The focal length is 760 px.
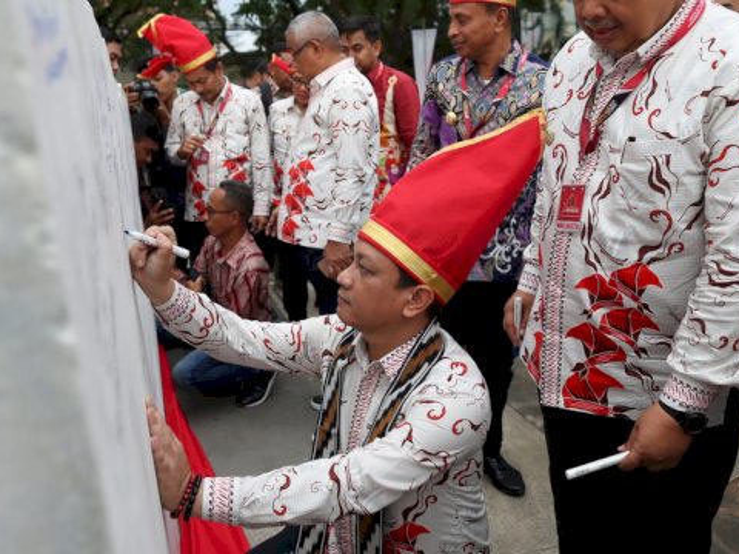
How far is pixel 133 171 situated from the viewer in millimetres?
2509

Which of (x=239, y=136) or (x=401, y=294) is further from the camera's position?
(x=239, y=136)

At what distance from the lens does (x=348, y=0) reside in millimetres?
12326

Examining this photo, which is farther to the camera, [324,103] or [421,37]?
[421,37]

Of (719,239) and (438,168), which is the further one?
(438,168)

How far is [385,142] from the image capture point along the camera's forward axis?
3.84 m

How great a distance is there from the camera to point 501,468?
103 inches

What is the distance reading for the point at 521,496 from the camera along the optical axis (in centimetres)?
253

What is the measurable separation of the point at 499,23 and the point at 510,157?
1204 mm

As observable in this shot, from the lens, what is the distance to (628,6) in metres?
1.20

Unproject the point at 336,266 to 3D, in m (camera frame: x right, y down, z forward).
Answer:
(-0.13, -0.04, 2.99)

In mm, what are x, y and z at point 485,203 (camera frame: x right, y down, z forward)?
(204, -129, 1341)

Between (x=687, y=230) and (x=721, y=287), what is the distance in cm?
11

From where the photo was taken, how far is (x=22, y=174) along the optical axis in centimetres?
34

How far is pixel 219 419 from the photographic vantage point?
3.22m

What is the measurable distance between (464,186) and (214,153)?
8.46 feet

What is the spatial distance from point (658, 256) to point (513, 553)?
134cm

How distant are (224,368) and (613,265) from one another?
227 cm

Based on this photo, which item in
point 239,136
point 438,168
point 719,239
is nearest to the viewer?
point 719,239

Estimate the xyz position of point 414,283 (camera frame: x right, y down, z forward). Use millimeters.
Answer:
(83, 13, 1390)

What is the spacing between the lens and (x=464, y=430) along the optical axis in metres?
1.30

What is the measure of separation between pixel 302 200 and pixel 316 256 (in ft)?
0.82

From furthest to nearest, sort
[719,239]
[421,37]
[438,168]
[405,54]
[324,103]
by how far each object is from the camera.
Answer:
[405,54] → [421,37] → [324,103] → [438,168] → [719,239]
